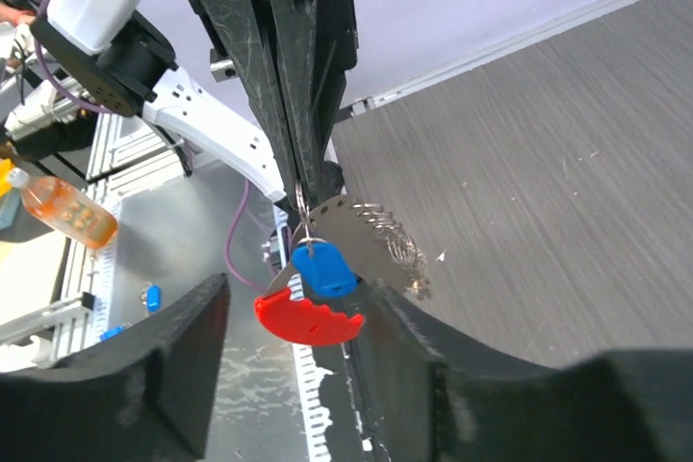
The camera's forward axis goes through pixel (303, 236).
> If the gripper's fingertips are the origin and the axes are the camera's (x right, y down, z forward), what are the red tag's coordinates in centimeters?
(0.3, 3.0, 8.0)
> Find the displacement vector from the gripper fingertips to the blue-tagged key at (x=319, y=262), in centimeters, with components along the camera axes, x right, y down, z forward.
(1.0, -0.6, 4.7)
